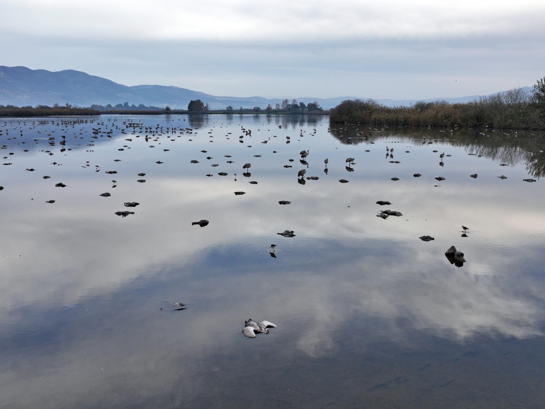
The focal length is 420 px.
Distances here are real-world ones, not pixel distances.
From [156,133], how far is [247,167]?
31.8m

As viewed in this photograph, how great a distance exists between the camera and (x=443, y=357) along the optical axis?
538 cm

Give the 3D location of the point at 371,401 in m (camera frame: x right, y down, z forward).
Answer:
(1.09, 2.17, 4.59)

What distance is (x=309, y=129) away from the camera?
5751cm

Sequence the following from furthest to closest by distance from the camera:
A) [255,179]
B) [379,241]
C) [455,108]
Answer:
[455,108] → [255,179] → [379,241]

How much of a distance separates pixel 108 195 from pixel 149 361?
11034 millimetres

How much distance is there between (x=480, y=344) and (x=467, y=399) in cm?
129

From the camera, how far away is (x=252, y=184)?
17244 mm

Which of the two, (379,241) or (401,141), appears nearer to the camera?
(379,241)

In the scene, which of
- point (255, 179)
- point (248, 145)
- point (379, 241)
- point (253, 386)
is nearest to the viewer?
point (253, 386)

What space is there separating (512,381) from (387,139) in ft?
117

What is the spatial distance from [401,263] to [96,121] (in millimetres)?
80198

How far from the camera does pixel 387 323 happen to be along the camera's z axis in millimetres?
6249

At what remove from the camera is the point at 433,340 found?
5794 millimetres

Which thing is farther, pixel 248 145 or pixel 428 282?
pixel 248 145

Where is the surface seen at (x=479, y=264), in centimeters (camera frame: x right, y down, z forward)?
(426, 123, 855)

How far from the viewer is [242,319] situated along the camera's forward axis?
21.0ft

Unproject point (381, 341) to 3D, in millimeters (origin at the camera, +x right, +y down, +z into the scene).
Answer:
(1514, 1894, 5762)

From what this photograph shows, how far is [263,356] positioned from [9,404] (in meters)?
2.92

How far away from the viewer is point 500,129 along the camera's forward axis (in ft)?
162

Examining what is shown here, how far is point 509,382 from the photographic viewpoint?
4.90m

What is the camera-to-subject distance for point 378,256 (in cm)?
896

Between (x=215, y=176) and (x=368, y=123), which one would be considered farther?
(x=368, y=123)
